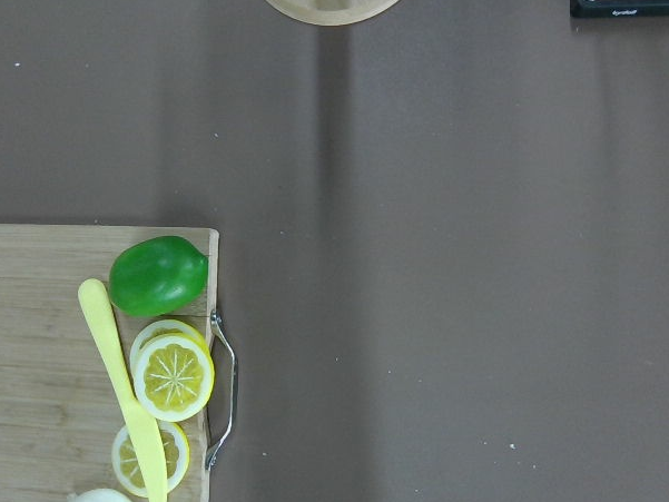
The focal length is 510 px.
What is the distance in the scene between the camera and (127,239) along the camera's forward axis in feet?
1.266

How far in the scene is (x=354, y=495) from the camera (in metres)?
0.370

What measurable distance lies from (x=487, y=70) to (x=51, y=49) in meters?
0.345

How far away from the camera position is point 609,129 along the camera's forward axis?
1.185ft

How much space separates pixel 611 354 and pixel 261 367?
24.8 cm

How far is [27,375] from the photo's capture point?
0.390 m

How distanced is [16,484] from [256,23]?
1.301 ft

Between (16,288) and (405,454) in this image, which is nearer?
(405,454)

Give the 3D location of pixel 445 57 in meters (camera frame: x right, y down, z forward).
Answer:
(0.082, -0.142, 0.378)

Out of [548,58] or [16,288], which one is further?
[16,288]

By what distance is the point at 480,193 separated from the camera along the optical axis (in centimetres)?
37.0

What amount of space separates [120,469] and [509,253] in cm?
32.0

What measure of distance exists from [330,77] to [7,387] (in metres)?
0.341

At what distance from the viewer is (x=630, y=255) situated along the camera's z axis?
0.355 metres

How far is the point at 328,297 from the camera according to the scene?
0.380 meters

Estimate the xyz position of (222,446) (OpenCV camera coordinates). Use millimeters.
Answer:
(-84, 147, 384)

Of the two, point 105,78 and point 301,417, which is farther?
point 105,78

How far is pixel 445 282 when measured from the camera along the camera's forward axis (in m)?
0.370

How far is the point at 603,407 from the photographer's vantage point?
35.2cm

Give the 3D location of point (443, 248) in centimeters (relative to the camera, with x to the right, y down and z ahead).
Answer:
(7.9, -0.2, 37.1)

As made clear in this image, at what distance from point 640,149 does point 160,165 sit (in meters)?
0.351
